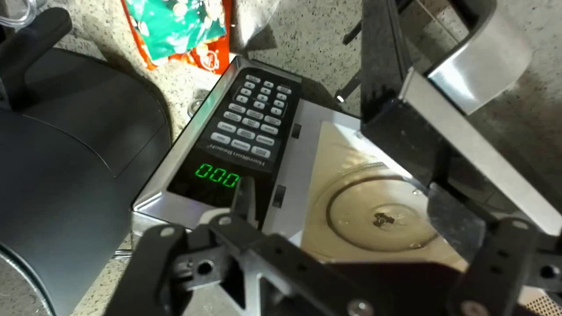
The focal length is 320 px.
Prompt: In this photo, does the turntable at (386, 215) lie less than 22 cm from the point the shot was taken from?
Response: No.

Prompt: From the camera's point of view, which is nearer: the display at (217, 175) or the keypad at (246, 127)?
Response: display

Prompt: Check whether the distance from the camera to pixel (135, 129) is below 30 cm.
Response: No.

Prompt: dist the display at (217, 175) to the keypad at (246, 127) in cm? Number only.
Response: 6.8

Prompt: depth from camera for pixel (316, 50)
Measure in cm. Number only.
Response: 41.4

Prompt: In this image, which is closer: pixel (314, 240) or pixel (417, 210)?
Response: pixel (417, 210)

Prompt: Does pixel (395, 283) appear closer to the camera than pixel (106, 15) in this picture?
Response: Yes.

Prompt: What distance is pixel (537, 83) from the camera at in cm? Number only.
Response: 39.1

